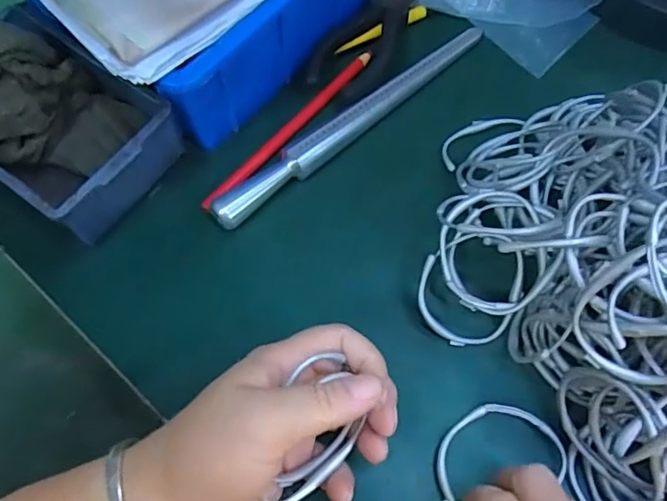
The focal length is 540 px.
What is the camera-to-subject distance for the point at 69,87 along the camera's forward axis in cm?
35.2

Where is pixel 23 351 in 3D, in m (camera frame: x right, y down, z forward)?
(-0.633, 0.207, 1.113)

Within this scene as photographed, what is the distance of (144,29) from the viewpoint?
0.943 feet

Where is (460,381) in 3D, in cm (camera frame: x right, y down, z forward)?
(7.4, 7.6, 31.7)

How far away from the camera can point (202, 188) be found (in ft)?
1.177

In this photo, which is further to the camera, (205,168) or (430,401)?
(205,168)

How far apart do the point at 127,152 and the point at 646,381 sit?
29.0 centimetres

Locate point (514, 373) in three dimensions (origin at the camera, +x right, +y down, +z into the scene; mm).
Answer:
(106, 72, 319)

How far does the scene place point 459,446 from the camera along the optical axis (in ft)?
0.980

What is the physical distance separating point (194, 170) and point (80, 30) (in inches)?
4.14

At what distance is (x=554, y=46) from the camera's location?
0.408 metres

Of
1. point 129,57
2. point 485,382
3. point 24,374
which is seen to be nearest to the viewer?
point 129,57

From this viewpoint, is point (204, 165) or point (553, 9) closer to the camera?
point (204, 165)

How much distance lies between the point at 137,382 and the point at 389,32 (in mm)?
291

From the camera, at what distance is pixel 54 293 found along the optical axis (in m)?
0.342

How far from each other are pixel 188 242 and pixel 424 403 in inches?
6.85

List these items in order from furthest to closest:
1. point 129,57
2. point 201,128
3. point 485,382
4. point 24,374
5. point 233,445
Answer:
1. point 24,374
2. point 201,128
3. point 485,382
4. point 129,57
5. point 233,445

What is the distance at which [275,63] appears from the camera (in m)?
0.368

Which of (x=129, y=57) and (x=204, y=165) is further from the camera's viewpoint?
(x=204, y=165)

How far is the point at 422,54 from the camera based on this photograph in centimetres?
39.5

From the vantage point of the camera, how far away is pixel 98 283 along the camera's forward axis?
33.9cm

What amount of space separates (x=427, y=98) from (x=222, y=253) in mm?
182

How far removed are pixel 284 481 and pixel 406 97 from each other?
26.3cm
